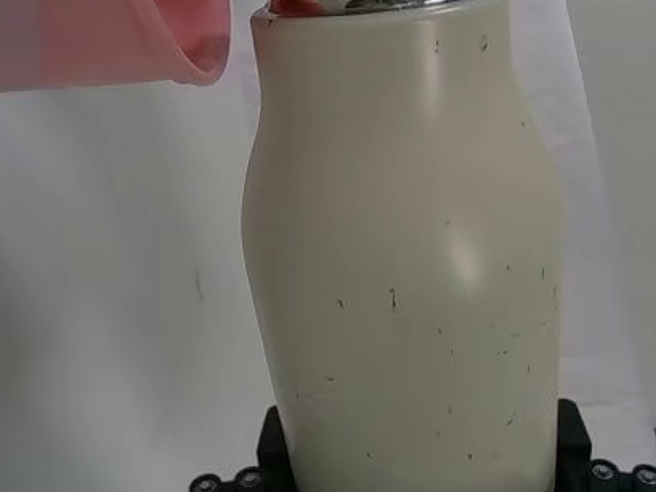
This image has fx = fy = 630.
Q: Range to point x=271, y=74? I need it in mm. No need to be exact.
A: 119
Q: Tell me how far into the scene point x=55, y=221 sits, measured from the camera. I need it in mm. No need to be exact.
A: 222
Q: From this vantage point, how far off is point x=491, y=12? I need it in mm. No need to be exact.
A: 109
Q: How far is it from point x=137, y=327 over to point x=443, y=427? I need it in mm. No need to be exact.
A: 171
